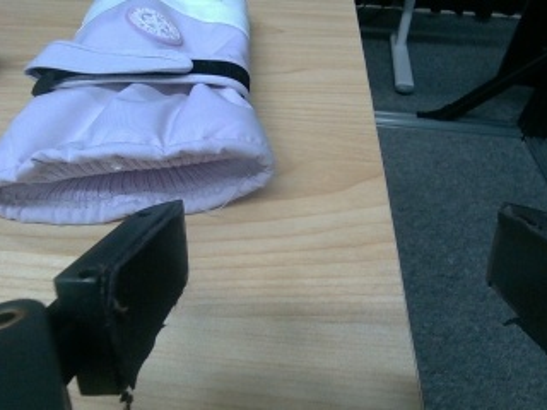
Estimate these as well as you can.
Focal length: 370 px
> For this image, is the camera closer to the surface at (12, 64) or not, when compared with the surface at (141, 79)?
No.
> Guess how far the surface at (127, 373) is from the lens. Answer in metres.
The camera is 0.068 meters from the surface at (127, 373).
> Find the depth of the surface at (469, 33). Answer in metres.
I'd say 1.806 meters.
> Guess how far the surface at (48, 74) is from the lens. Answer in metres.
About 0.169 meters from the camera.
